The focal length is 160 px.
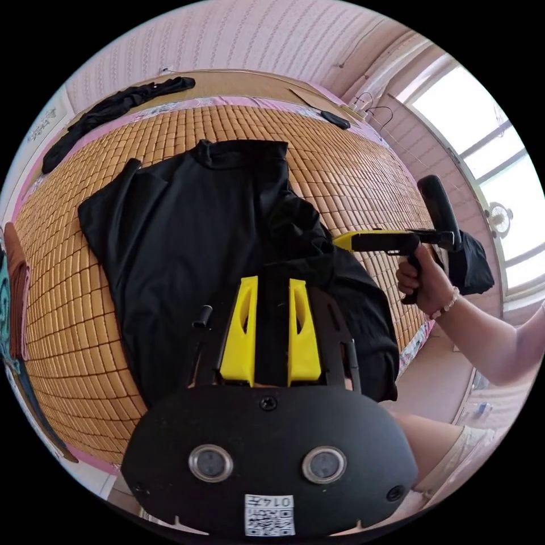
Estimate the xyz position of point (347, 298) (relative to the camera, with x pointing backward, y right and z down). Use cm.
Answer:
(-27.7, 13.3, 3.9)

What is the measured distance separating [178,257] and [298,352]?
8.40 inches

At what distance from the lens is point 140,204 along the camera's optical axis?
181mm

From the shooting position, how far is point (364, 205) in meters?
0.381

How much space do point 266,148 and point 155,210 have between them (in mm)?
246

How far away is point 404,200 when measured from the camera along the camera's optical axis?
50.4 cm

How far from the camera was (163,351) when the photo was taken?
6.69 inches

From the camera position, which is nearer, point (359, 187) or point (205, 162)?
point (205, 162)

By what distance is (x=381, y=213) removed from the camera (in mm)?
403

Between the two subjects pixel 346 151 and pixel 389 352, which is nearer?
pixel 389 352

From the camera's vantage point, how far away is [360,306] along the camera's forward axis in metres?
0.283

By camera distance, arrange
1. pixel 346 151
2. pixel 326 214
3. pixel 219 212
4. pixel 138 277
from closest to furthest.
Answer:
pixel 138 277 → pixel 219 212 → pixel 326 214 → pixel 346 151

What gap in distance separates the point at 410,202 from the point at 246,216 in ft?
2.533

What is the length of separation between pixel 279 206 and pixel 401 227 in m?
0.445

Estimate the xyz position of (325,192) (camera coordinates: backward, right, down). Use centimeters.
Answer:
(-33.9, 11.8, -20.3)

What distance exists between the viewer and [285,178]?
0.925ft

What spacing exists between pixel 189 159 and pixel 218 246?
0.677 feet

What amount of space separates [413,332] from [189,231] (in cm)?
59.5

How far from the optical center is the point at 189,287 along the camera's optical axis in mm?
203

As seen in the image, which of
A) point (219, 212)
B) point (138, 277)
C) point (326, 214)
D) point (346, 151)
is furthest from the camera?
point (346, 151)

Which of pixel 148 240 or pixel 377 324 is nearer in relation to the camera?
pixel 148 240

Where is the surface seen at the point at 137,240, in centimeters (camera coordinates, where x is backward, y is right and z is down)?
(-18.1, -20.4, -5.5)

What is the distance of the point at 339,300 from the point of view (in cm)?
27.1
